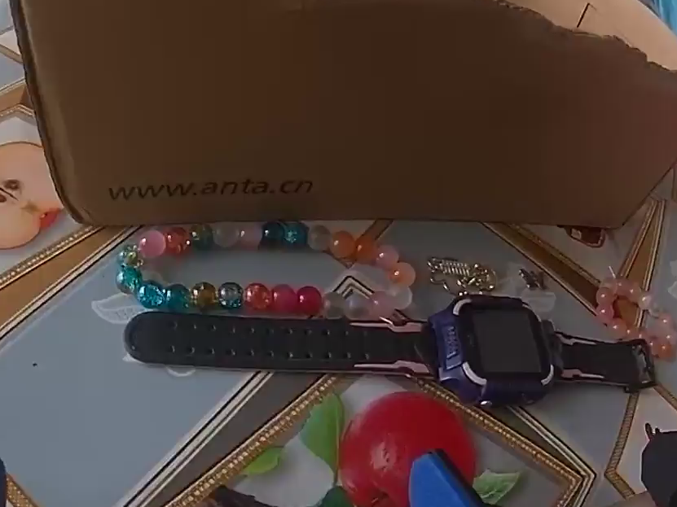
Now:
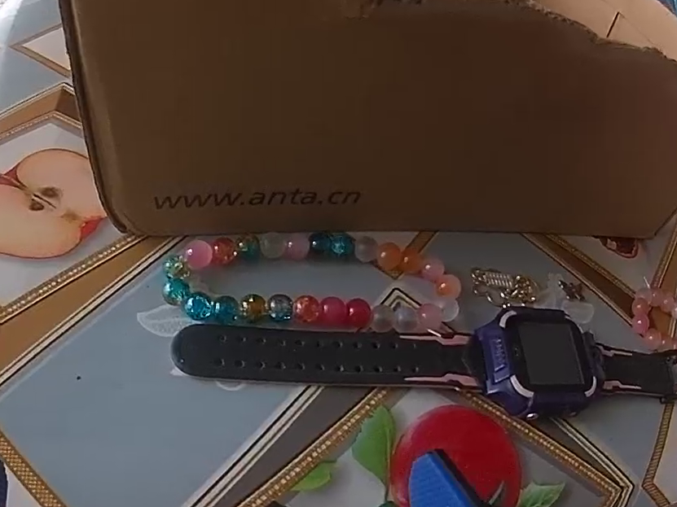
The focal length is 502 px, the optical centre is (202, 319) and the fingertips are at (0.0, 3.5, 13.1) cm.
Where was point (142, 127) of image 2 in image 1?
[94, 120]
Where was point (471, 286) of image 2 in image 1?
[426, 274]
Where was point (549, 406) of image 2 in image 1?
[505, 394]
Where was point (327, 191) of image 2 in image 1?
[279, 181]
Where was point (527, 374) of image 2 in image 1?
[481, 362]
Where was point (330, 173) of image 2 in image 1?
[282, 164]
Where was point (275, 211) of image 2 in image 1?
[228, 200]
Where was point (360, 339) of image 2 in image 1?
[311, 326]
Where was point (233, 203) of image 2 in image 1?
[185, 193]
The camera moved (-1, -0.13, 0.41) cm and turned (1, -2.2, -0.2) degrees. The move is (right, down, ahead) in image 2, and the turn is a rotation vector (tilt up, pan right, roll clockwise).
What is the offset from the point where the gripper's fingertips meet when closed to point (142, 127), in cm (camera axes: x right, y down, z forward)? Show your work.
In image 1: (94, 120)
Lens distortion: too large to triangulate
Depth by eye ~ 14.8 cm
Right of the camera ~ -1.9 cm
Down from the camera ~ -6.0 cm
From the fingertips = (right, down, depth) - fingertips = (-1.9, -6.0, 14.8) - (0.0, 3.5, 13.1) = (-1.9, -9.5, 1.7) cm
Would the fingertips close on that exact spot? no
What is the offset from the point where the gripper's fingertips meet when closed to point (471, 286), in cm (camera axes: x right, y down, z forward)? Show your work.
In image 1: (426, 274)
Lens distortion: too large to triangulate
Depth by eye ~ 18.5 cm
Right of the camera ~ 11.0 cm
Down from the camera ~ -1.4 cm
From the fingertips = (right, down, depth) - fingertips = (11.0, -1.4, 18.5) - (0.0, 3.5, 13.1) = (11.0, -4.9, 5.4) cm
Would the fingertips close on that exact spot? no
